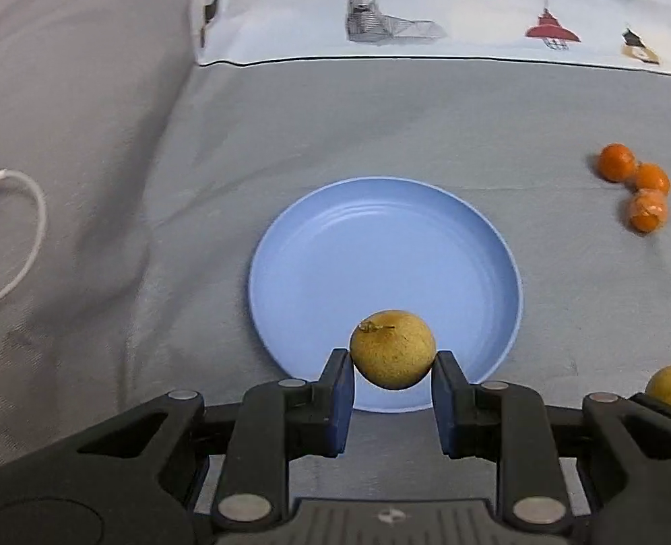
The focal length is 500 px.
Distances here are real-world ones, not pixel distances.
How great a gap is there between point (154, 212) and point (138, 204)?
0.97 inches

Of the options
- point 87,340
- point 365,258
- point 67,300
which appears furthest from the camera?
point 365,258

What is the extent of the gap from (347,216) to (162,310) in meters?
0.17

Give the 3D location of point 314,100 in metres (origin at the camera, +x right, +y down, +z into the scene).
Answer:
(-0.025, -0.180, 0.505)

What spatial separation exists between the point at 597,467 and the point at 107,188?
12.70 inches

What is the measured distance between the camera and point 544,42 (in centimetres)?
56.4

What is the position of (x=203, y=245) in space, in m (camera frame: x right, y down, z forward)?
(-0.109, -0.021, 0.401)

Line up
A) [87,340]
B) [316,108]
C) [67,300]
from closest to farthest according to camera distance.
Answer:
[67,300], [87,340], [316,108]

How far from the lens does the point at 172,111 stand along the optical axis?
18.15 inches

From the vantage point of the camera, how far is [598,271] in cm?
38.6

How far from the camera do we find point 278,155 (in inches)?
18.03

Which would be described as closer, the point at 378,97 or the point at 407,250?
the point at 407,250

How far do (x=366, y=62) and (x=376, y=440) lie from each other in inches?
16.38

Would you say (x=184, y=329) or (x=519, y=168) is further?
(x=519, y=168)

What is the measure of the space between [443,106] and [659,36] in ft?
1.33

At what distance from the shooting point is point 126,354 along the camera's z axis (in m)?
0.34

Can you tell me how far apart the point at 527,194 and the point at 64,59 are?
1.346ft

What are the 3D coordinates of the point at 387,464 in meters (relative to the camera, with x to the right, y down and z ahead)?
(0.031, 0.127, 0.313)

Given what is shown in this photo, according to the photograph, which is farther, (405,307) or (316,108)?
(316,108)

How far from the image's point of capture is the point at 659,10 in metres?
0.56

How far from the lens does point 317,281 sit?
0.38m

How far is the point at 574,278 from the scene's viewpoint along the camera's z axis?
38.3 cm

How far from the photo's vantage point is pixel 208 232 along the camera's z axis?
409mm
